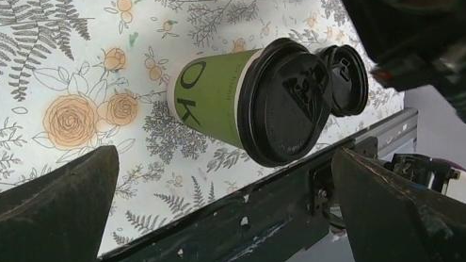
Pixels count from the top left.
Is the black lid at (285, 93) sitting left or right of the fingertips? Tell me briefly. Pretty sure it's right.
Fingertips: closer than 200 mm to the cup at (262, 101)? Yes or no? yes
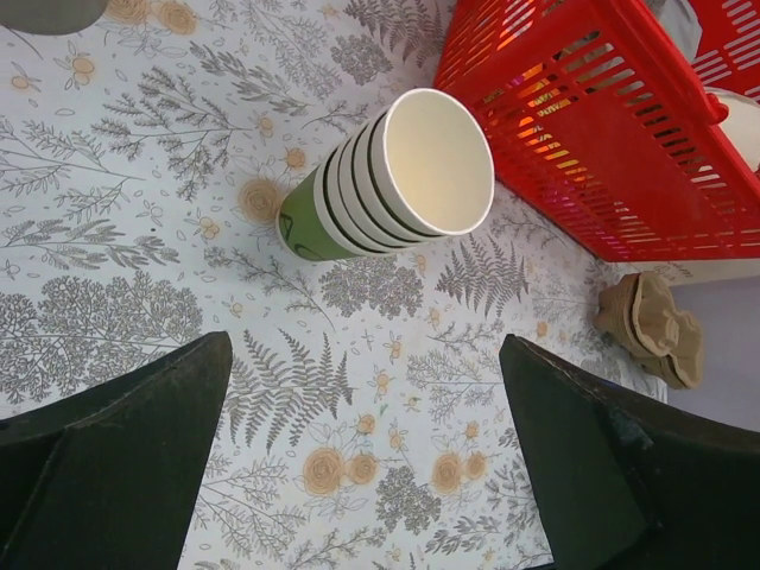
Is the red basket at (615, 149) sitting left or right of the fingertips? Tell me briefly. Pretty sure it's right.
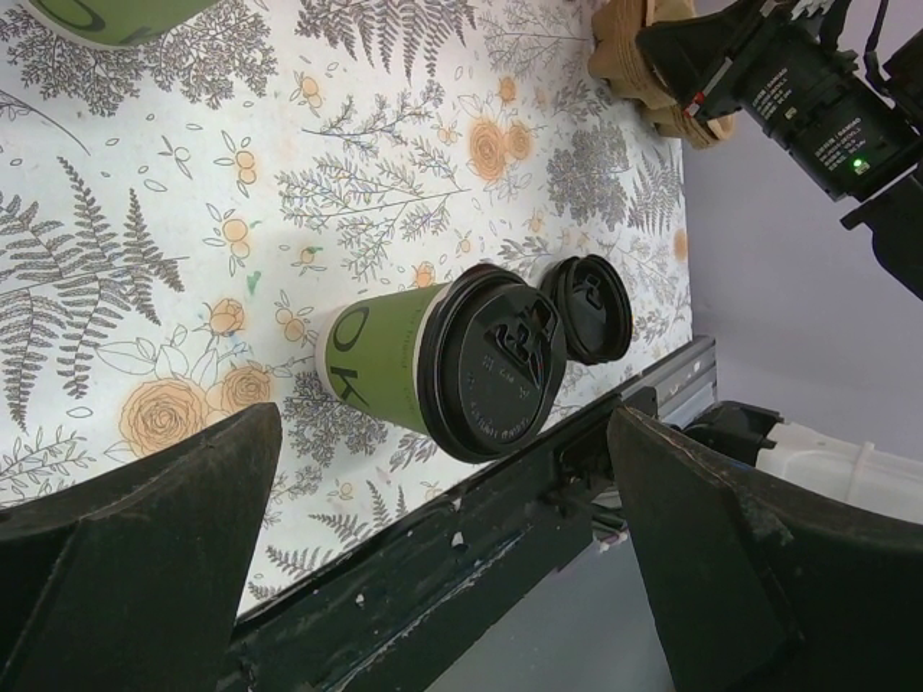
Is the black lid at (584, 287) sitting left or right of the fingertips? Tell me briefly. Pretty sure it's right.
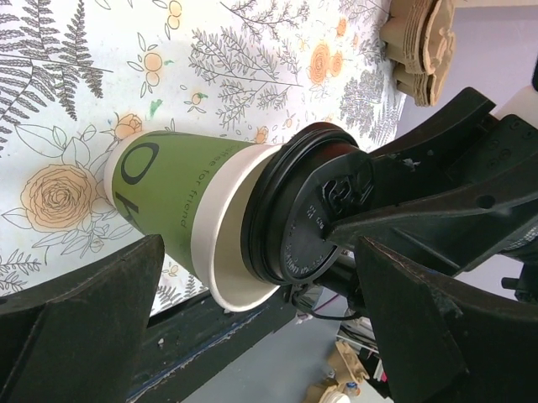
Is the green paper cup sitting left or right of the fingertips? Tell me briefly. Pretty sure it's left.
